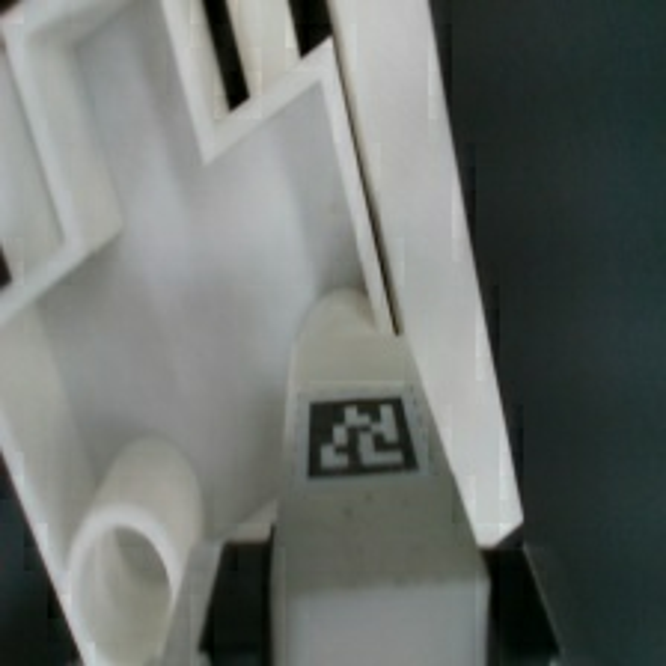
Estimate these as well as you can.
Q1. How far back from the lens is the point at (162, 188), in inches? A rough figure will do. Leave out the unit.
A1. 6

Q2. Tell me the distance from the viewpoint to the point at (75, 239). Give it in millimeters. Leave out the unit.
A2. 118

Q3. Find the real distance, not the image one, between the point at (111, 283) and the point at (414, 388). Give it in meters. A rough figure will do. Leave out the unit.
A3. 0.10

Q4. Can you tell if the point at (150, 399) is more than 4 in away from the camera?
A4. yes

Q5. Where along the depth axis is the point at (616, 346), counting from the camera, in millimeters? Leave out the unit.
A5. 159

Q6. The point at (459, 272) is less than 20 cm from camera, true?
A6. yes

